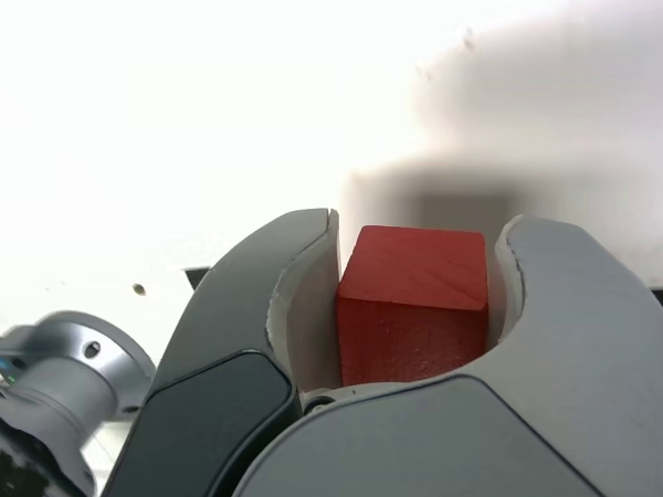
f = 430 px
- the spot at x=549, y=461 observed depth: 5.0 cm
- relative depth the spot at x=106, y=38 wrt the spot at x=264, y=348: 13.6 cm
- the spot at x=113, y=495 depth: 5.7 cm
- depth reading for the spot at x=66, y=340: 30.1 cm
- spatial distance the spot at x=264, y=348 to the spot at x=549, y=461: 4.5 cm
- the spot at x=174, y=402 / the spot at x=66, y=340 distance: 28.7 cm
- the spot at x=111, y=265 z distance from camera: 28.3 cm
